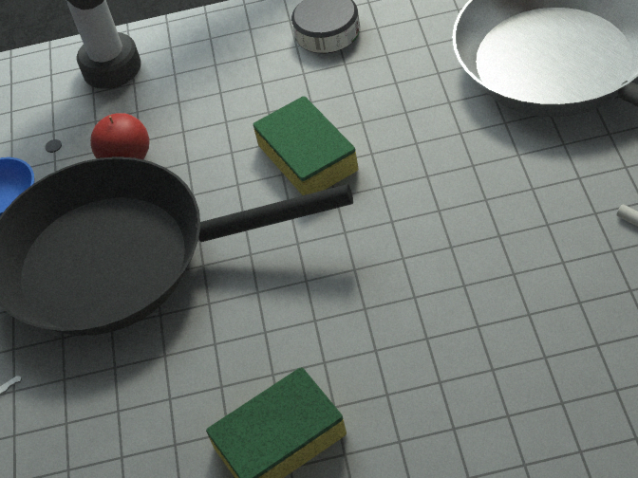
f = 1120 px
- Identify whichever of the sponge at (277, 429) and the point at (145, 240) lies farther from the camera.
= point at (145, 240)
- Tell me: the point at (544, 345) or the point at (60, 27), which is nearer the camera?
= point at (544, 345)
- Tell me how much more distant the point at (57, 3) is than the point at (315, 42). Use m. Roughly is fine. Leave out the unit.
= 1.3
